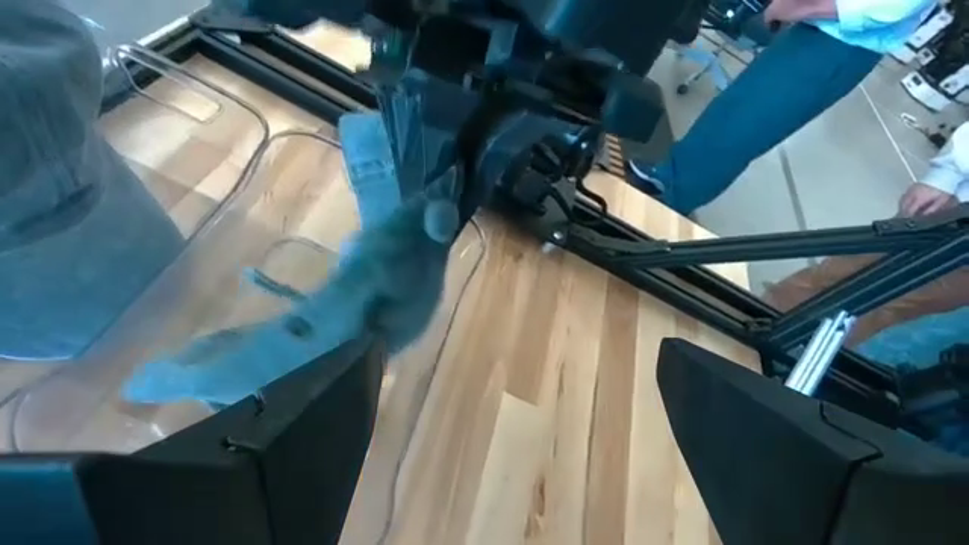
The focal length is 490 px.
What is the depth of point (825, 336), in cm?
54.2
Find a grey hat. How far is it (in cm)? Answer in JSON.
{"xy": [93, 239], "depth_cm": 29.6}
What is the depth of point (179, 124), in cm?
44.0
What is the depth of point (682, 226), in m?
0.69
